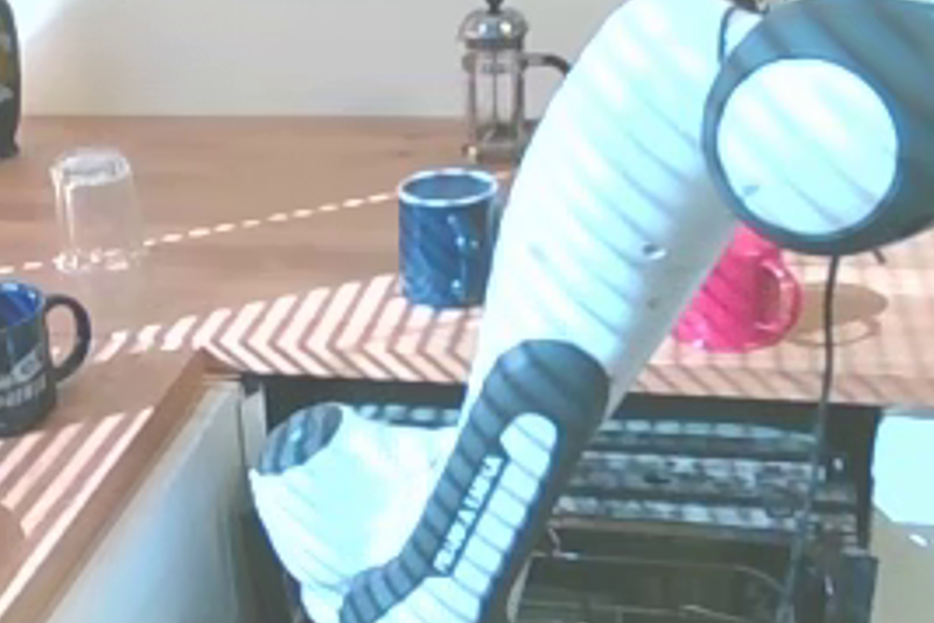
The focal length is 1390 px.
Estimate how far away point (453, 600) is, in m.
0.754
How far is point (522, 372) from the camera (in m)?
0.688
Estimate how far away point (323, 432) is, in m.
0.866
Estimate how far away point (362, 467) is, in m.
0.858
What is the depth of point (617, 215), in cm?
65.6
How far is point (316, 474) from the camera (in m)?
0.854
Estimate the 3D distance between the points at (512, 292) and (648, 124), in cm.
11.6
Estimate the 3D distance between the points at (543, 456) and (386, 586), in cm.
12.8
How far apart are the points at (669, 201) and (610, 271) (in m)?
0.048
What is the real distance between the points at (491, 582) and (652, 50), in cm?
29.3
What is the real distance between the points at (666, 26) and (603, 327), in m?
0.150
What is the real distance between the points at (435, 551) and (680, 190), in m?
0.234
